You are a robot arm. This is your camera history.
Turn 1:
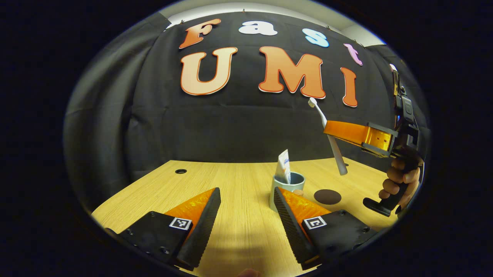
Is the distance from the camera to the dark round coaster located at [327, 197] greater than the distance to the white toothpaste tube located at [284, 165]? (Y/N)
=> Y
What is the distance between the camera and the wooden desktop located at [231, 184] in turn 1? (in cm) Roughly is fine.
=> roughly 43 cm
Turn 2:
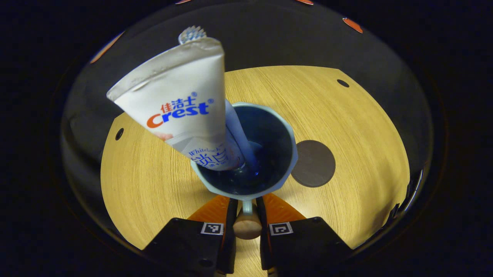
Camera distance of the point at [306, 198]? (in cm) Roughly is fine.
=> roughly 17 cm
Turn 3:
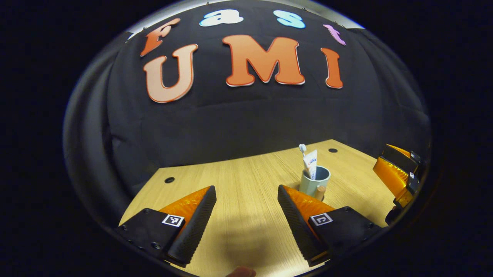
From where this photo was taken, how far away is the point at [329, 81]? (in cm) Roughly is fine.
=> roughly 43 cm
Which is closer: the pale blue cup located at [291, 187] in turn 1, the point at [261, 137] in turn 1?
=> the pale blue cup located at [291, 187] in turn 1
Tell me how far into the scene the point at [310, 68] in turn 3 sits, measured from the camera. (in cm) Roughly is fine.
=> roughly 40 cm
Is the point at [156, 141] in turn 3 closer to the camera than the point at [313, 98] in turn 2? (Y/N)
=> N
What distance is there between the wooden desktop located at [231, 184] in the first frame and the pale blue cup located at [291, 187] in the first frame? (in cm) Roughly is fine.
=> roughly 26 cm
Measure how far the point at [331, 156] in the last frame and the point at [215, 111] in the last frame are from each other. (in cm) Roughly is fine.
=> roughly 53 cm
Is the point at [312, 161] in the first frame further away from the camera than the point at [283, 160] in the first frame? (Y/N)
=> Y
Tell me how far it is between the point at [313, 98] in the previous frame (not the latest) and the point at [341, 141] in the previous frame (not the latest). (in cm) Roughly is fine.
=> roughly 14 cm
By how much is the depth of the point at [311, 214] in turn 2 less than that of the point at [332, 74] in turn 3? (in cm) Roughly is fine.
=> 26 cm
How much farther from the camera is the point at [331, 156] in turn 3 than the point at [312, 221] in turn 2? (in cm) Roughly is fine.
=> 37 cm
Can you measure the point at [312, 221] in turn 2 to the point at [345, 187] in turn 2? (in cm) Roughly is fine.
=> roughly 19 cm
